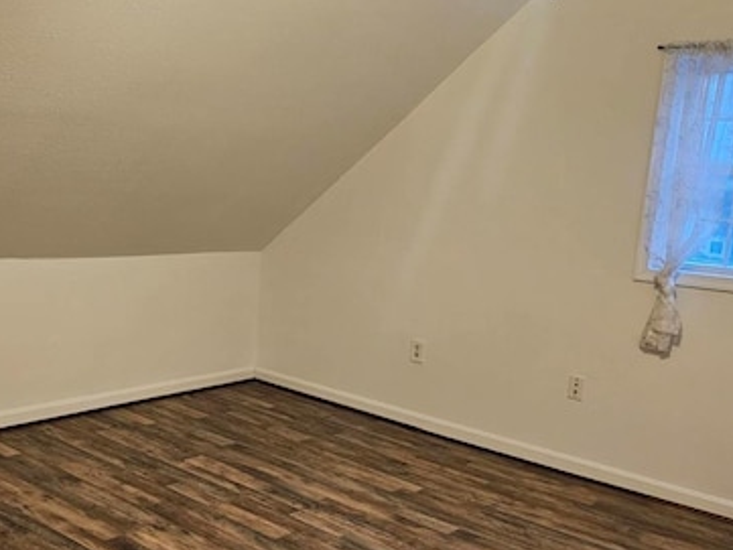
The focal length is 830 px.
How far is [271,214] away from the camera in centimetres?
467

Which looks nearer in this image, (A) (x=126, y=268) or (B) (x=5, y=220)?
(B) (x=5, y=220)

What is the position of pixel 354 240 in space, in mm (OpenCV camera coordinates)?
(-75, -190, 4615)

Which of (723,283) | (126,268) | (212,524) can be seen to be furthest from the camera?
(126,268)

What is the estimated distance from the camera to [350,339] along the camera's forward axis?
4.66 metres

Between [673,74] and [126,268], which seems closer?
[673,74]

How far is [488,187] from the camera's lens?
4.14m

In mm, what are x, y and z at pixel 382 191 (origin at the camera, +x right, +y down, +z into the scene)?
(78, -444, 4486)

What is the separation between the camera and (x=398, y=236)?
4.44 meters

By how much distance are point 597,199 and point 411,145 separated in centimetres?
101

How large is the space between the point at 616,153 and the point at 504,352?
3.46 ft

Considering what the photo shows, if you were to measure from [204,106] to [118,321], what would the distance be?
55.4 inches

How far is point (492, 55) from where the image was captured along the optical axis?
4080 millimetres

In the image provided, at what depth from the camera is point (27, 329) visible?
3799mm

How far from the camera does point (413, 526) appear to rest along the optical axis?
3.17 meters

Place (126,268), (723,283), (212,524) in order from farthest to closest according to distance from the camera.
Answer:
(126,268)
(723,283)
(212,524)

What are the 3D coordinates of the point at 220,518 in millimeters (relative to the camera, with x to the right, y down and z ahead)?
(-547, 914, 3027)

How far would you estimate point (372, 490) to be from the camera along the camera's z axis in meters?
3.50

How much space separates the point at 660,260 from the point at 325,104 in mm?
1610

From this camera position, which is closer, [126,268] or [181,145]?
[181,145]

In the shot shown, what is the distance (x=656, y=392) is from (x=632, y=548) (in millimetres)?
779

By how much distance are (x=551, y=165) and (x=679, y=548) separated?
1714mm

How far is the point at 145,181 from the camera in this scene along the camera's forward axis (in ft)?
12.2
